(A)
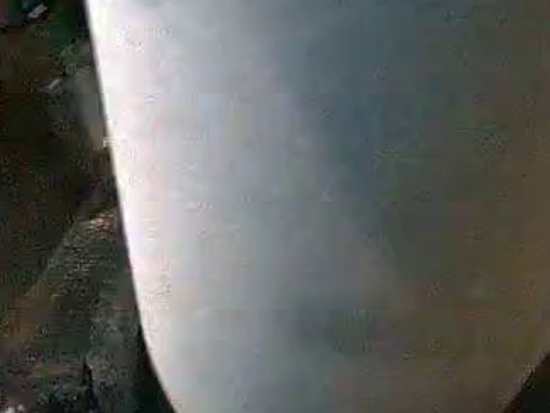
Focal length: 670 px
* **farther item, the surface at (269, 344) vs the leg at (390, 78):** surface at (269, 344)
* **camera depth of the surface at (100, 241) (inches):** 3
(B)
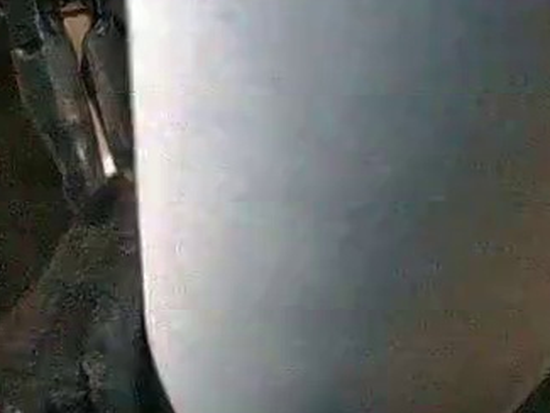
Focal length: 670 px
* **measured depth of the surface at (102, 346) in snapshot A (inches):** 3
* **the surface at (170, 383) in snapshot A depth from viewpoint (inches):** 3
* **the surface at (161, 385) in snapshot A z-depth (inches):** 3
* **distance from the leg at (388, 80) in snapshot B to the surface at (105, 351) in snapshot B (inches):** 2
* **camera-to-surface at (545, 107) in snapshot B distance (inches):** 2
